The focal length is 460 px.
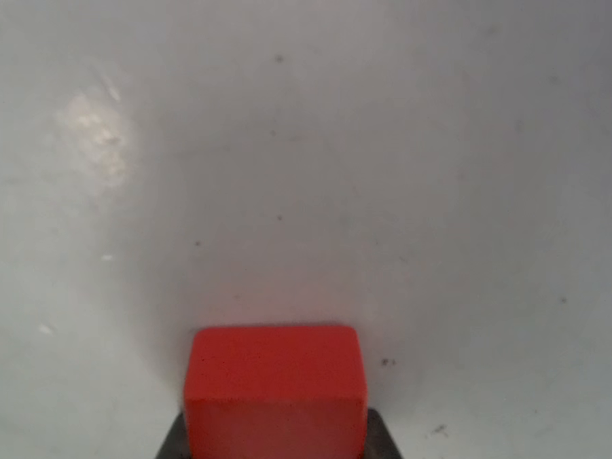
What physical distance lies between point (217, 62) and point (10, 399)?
0.247 ft

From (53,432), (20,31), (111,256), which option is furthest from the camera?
(53,432)

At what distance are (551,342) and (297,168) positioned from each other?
63mm

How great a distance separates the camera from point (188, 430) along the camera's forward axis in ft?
0.260

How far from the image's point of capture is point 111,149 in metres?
0.064

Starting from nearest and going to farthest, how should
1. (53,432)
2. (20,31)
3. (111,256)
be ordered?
(20,31) → (111,256) → (53,432)

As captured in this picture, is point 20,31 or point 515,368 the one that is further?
point 515,368

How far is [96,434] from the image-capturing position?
9.7cm

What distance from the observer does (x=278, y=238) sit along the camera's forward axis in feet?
0.252

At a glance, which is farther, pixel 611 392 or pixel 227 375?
pixel 611 392

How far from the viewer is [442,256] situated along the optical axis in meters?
0.083

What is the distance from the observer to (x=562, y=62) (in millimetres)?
66

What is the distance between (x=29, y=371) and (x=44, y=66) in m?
0.057

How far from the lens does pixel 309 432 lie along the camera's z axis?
0.265ft

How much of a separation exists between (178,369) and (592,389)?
8.6 cm

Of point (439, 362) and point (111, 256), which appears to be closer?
point (111, 256)

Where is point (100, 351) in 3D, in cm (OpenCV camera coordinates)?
(-3.8, 2.1, 8.5)

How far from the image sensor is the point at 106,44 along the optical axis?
56 mm

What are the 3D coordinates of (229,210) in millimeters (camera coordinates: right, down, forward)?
(-12, -3, 73)

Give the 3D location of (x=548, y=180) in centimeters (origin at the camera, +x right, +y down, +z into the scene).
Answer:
(3.8, -0.8, 7.6)

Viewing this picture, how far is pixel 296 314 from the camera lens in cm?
8.6

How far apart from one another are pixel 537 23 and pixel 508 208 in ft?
0.092
